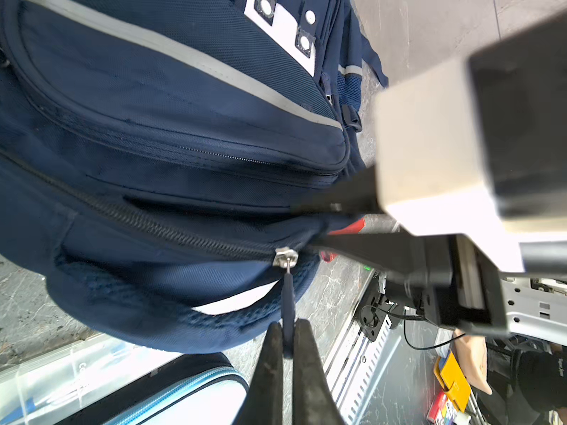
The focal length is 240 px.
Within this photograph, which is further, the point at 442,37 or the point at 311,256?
the point at 442,37

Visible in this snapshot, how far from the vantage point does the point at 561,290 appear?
261 millimetres

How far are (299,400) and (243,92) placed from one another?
163 mm

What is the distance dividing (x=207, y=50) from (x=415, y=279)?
0.192 meters

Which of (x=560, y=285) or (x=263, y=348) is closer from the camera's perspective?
(x=263, y=348)

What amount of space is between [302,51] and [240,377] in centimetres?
33.3

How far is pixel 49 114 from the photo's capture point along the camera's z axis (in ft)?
0.404

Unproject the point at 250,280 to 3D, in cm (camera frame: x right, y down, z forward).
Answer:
(-2.0, 3.8, 14.6)

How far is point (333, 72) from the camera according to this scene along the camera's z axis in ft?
1.051

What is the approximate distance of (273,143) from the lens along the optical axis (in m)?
0.165

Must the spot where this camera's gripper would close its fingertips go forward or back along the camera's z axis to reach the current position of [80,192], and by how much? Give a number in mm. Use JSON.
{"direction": "forward", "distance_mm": 22}

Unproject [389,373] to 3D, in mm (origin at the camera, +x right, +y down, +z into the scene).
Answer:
(206, 289, 465)

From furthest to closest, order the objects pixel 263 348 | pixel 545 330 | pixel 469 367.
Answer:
pixel 469 367
pixel 545 330
pixel 263 348

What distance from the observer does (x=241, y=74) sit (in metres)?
0.170

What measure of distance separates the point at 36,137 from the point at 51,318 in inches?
5.13

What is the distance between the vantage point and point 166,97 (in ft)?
0.454

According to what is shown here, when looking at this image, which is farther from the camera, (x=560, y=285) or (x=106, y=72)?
(x=560, y=285)

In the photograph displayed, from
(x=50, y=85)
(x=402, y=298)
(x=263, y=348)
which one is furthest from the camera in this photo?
(x=402, y=298)

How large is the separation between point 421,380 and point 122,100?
0.706 meters

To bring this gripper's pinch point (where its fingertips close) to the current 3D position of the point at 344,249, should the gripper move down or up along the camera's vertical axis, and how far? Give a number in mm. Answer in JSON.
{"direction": "up", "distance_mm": 27}

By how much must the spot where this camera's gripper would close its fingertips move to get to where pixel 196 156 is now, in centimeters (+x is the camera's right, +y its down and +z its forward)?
(-5.5, -8.0, 5.1)

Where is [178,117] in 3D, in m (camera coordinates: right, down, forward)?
(-0.061, -0.052, 0.138)

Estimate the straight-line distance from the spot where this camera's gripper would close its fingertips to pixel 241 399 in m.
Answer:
0.184

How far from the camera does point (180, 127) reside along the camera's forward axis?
137 millimetres

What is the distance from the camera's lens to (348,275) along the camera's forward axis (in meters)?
0.397

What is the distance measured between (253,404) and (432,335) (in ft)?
2.235

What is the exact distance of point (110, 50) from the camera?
130 mm
